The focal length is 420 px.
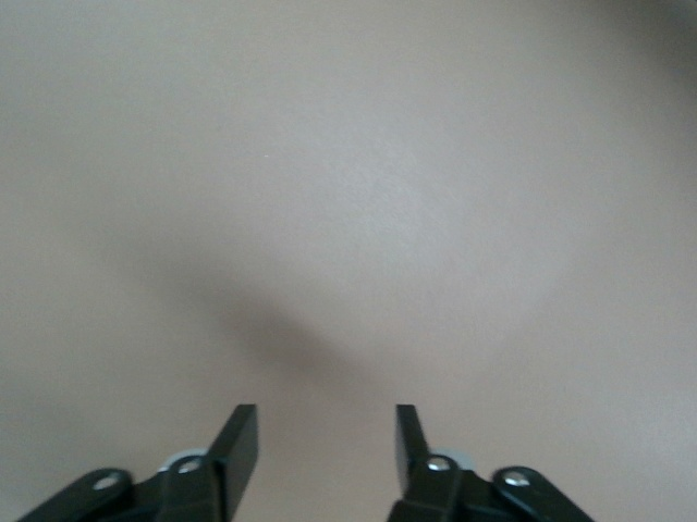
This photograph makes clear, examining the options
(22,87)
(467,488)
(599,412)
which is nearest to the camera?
(467,488)

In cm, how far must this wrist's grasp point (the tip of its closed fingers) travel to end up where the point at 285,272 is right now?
20.2

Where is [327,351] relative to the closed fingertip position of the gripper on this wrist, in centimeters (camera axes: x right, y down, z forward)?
(-1.1, 1.1, 19.5)

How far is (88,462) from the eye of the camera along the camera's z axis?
356 mm

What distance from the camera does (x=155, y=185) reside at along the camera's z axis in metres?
0.343

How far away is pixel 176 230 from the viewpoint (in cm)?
34.6

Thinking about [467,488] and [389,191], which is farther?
[389,191]

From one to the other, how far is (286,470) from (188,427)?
9.2 cm

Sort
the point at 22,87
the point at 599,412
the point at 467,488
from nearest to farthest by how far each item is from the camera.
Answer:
the point at 467,488 < the point at 22,87 < the point at 599,412

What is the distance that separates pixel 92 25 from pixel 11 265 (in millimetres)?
204

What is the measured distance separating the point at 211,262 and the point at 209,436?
15.0 cm

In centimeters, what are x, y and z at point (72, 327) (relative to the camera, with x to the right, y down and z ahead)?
(-23.2, 5.2, 34.7)

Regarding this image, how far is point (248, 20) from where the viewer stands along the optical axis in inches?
13.29

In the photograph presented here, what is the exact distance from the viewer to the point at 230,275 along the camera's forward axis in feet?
1.150

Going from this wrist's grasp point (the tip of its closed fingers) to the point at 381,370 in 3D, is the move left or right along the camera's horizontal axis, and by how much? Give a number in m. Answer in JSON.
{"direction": "right", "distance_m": 0.036}

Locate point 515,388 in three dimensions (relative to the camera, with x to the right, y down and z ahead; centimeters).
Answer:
(14.4, 10.8, 36.9)

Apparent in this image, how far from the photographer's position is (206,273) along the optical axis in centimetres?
35.0

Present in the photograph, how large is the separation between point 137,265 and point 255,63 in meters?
0.192

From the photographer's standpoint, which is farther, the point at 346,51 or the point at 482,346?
the point at 482,346

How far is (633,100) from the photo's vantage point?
35.6 centimetres

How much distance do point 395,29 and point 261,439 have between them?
0.362 meters

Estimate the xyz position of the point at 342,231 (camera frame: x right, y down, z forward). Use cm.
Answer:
(-0.8, -2.9, 35.3)

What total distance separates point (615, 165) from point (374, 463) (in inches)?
13.06

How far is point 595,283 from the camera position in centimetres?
36.5

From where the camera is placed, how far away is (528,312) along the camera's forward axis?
0.364m

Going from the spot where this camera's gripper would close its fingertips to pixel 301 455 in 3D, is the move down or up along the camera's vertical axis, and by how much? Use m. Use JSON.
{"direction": "down", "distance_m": 0.102}
